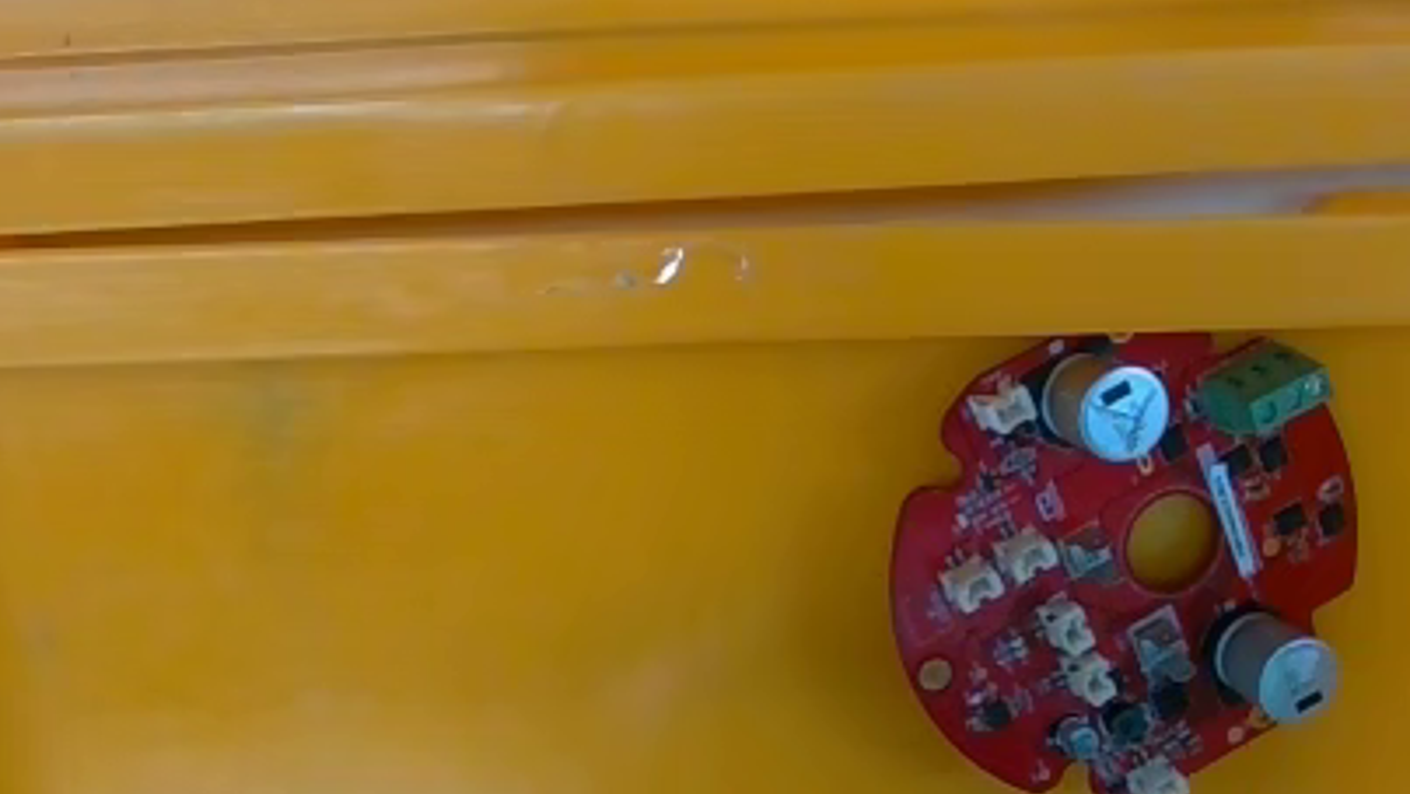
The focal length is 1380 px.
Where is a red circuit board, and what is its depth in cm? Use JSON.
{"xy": [998, 687], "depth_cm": 24.8}
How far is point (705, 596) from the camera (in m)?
0.26
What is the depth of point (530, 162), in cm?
16.9
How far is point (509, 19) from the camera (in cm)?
22.5
